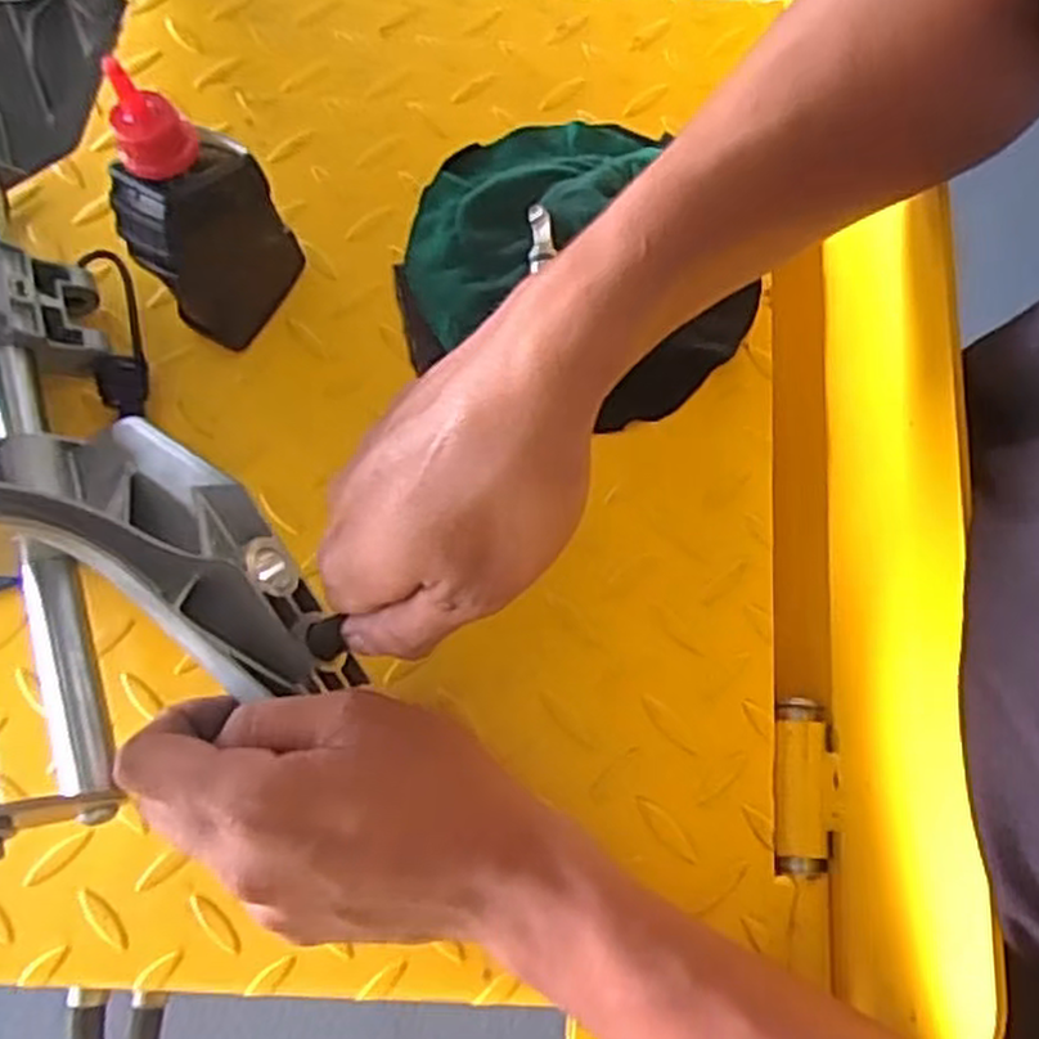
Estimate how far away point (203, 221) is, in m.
0.354
